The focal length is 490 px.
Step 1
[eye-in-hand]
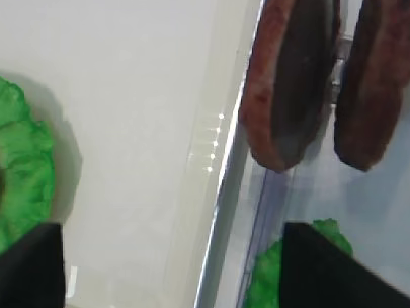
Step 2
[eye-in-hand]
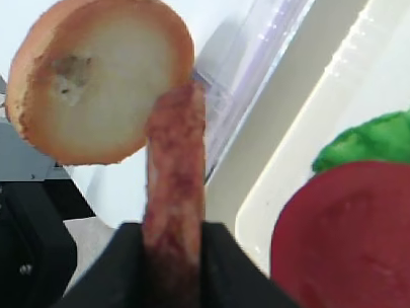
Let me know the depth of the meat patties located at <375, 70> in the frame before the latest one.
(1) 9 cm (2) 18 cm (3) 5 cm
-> (2) 18 cm
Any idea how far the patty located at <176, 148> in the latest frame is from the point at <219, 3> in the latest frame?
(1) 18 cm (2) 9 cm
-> (1) 18 cm
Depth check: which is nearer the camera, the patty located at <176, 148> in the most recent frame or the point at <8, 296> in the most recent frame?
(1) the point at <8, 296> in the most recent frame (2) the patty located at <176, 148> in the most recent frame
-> (2) the patty located at <176, 148> in the most recent frame
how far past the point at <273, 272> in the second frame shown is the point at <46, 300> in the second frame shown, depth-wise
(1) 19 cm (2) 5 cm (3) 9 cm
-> (1) 19 cm
